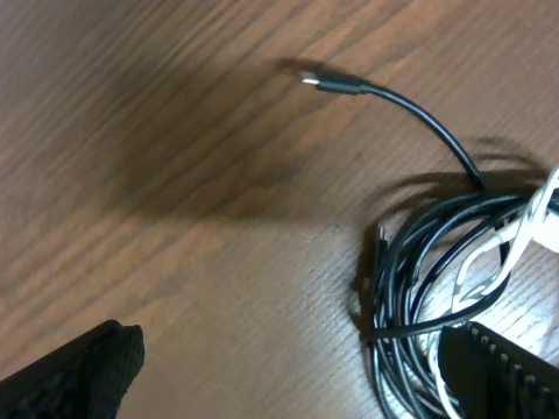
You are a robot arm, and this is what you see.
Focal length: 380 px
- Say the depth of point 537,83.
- Roughly 18.6cm.
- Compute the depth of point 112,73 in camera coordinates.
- Roughly 20.7cm.
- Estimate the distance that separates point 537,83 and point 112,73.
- Roughly 22.2cm.
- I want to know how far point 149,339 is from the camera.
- Roughly 21.0cm.
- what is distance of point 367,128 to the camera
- Roughly 19.5cm.
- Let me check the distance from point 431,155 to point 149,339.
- Roughly 18.0cm.
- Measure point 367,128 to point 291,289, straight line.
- Roughly 9.3cm.
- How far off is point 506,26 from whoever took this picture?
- Roughly 18.6cm.
